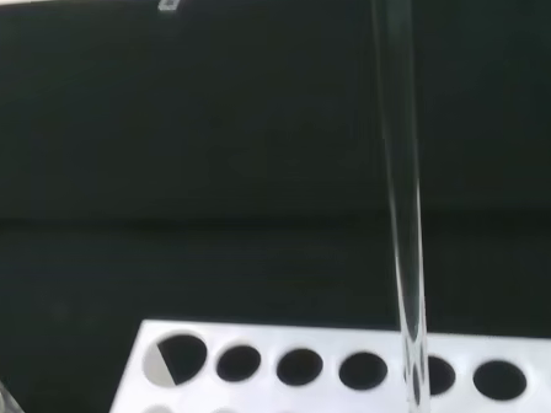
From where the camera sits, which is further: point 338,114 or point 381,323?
point 338,114

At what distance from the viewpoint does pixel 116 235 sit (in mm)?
547

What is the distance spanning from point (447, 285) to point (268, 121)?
219mm

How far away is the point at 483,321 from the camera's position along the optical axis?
1.454 ft

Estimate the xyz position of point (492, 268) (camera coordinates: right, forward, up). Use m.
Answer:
(0.135, 0.470, -0.039)

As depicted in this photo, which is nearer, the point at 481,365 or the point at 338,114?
the point at 481,365

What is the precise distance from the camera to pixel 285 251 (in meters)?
0.508

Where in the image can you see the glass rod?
(402, 186)

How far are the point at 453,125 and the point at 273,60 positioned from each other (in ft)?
0.606

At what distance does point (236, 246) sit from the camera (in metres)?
0.519

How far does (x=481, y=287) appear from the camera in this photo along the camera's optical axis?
1.513 ft

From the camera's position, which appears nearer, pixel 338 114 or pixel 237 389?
pixel 237 389

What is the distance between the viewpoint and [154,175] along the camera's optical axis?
58.8 cm

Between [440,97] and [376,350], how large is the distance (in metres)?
0.311

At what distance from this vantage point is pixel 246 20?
0.730 meters

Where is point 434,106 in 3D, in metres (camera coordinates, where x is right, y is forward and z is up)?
(0.125, 0.590, 0.079)

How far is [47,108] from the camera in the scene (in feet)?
2.223

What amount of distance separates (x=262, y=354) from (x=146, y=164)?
0.950ft
